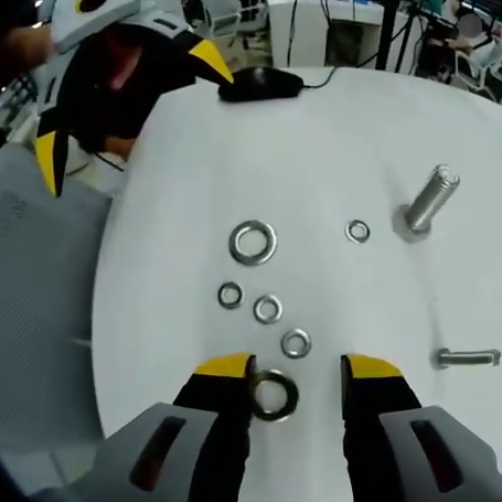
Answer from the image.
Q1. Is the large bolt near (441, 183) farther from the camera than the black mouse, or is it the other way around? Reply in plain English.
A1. Checking the large bolt near (441, 183) against the black mouse, the farther from the camera turns out to be the black mouse.

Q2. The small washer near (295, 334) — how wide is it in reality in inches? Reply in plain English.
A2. To grasp the small washer near (295, 334), the gripper must open about 0.8 in.

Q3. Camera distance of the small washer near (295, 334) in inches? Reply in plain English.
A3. From the lens, the small washer near (295, 334) is about 5.7 in away.

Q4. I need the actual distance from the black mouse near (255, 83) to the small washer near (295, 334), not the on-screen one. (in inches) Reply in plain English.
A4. In the real scene, the black mouse near (255, 83) and the small washer near (295, 334) are separated by 11.2 in, point to point.

